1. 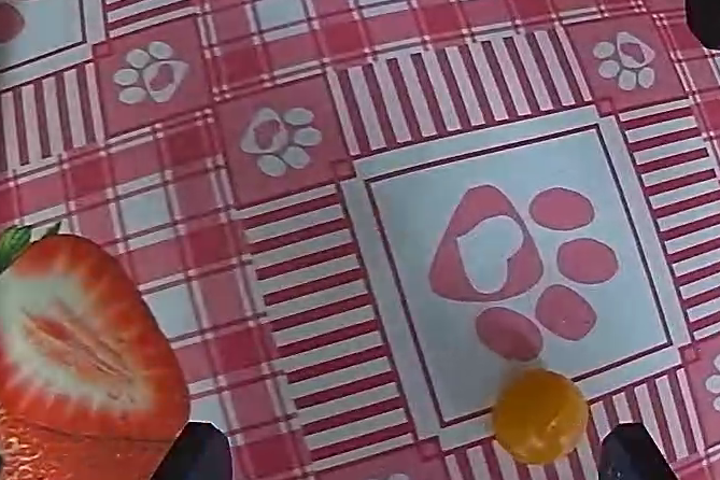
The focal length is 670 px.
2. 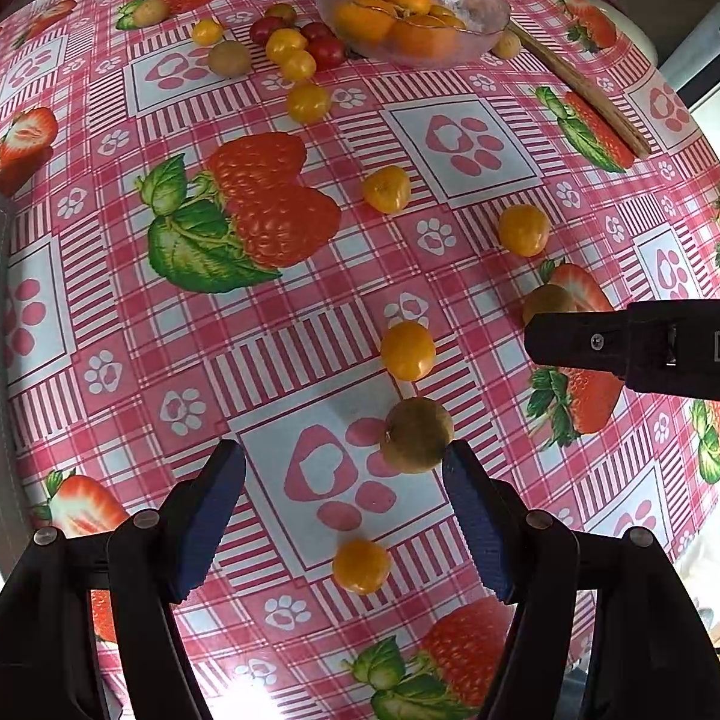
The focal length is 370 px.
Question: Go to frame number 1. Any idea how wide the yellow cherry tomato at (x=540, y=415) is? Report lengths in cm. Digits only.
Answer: 2.2

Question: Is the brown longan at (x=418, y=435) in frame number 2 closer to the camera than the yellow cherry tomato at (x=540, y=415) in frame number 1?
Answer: yes

